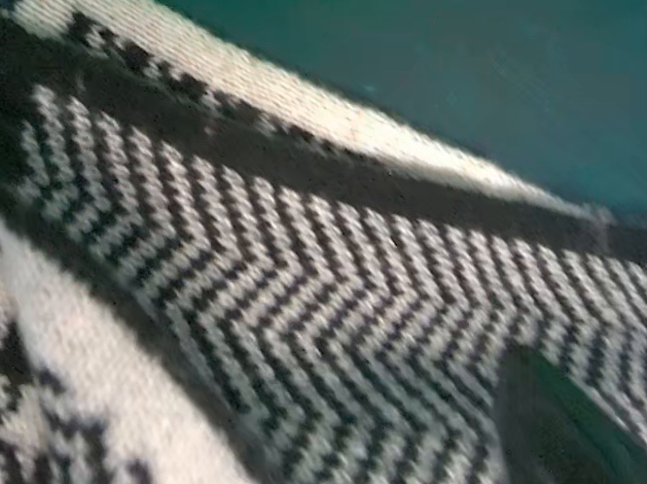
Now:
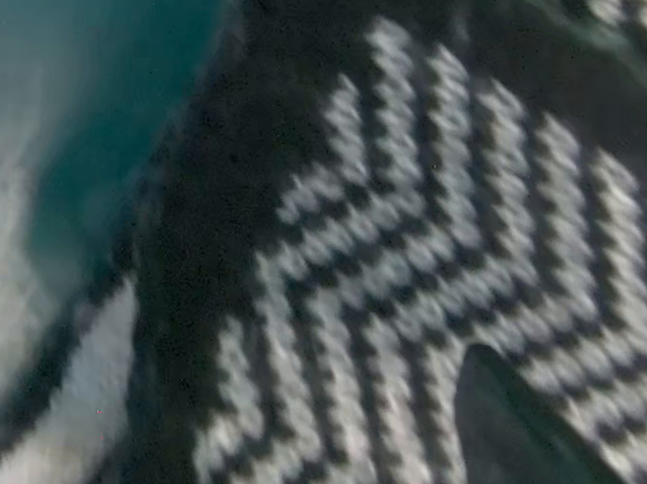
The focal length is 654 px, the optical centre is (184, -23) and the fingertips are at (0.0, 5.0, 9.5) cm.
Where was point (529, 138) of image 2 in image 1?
[125, 142]
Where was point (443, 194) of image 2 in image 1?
[87, 184]
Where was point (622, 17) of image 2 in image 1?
[159, 75]
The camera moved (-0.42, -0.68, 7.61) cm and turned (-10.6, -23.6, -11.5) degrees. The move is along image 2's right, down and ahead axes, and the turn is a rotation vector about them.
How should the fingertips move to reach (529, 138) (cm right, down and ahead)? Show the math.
Match in image 1: (125, 142)
Lens distortion: small
Corrected for the turn = (125, 142) rotated by (10.6, 23.6, 11.5) degrees = (378, 33)
Shift in x = 378 - 529 = -151 px
Pixels from centre = 378 - 184 = 194 px
Depth = (focal length * move right - pixels from centre * move ahead) / shift = (654 * (-0.42) - 194 * 7.61) / (-151) = (-274.68 - 1476.34) / (-151) = -1751.02 / (-151) = 11.6 cm
Right of the camera: about 6.1 cm
Down from the camera: about 2.7 cm
Offset = (right, down, depth) - fingertips = (6.1, 2.7, 11.6) - (0.0, 5.0, 9.5) = (6.1, -2.3, 2.1) cm
Between the fingers? no
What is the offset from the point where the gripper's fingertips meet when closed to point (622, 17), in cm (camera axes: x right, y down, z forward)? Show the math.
Match in image 1: (159, 75)
Lens distortion: small
Corrected for the turn = (159, 75) rotated by (10.6, 23.6, 11.5) degrees = (430, -24)
Shift in x = 430 - 622 = -192 px
Pixels from centre = 430 - 184 = 246 px
Depth = (focal length * move right - pixels from centre * move ahead) / shift = (654 * (-0.42) - 246 * 7.61) / (-192) = (-274.68 - 1872.06) / (-192) = -2146.74 / (-192) = 11.2 cm
Right of the camera = (x - centre x) * depth / focal length = (622 - 184) * 11.2 / 654 = 7.5 cm
Down from the camera = (y - centre y) * depth / focal length = (17 - (-23)) * 11.2 / 654 = 0.7 cm
Offset = (right, down, depth) - fingertips = (7.5, 0.7, 11.2) - (0.0, 5.0, 9.5) = (7.5, -4.3, 1.7) cm
Between the fingers? no
